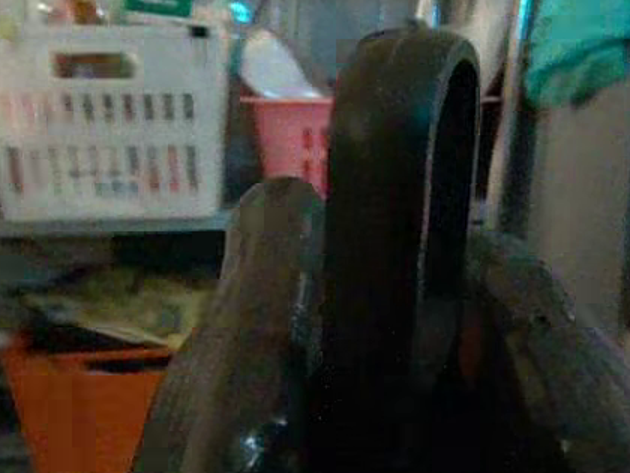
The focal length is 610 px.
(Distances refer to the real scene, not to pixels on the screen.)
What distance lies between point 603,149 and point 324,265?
0.580m

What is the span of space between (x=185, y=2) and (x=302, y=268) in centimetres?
81.8

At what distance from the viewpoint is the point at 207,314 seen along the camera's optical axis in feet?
0.226

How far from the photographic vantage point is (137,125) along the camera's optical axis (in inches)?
23.29

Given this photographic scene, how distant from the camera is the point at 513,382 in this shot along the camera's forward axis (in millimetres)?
61

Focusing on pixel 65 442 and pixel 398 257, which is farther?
pixel 65 442

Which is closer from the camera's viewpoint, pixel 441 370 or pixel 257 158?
pixel 441 370

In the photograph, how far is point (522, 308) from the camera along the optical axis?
66 millimetres

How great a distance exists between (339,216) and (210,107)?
22.06 inches

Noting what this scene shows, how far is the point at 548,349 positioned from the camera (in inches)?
2.41

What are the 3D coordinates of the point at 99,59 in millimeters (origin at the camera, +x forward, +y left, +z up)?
(563, 202, 167)

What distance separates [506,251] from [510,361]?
0.018 metres

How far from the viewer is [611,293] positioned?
22.06 inches

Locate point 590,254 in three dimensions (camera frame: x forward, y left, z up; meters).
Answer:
(0.592, -0.276, -0.018)

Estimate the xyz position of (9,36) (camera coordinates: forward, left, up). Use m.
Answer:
(0.548, 0.278, 0.182)

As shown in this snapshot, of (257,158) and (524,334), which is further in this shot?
(257,158)

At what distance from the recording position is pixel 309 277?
0.227 feet

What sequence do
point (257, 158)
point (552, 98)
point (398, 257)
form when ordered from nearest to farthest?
point (398, 257) < point (552, 98) < point (257, 158)

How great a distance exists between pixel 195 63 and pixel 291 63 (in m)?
0.121

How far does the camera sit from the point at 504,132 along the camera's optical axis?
0.684m

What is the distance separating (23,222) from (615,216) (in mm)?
580

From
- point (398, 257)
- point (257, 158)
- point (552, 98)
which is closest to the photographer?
point (398, 257)

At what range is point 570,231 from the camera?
0.626m
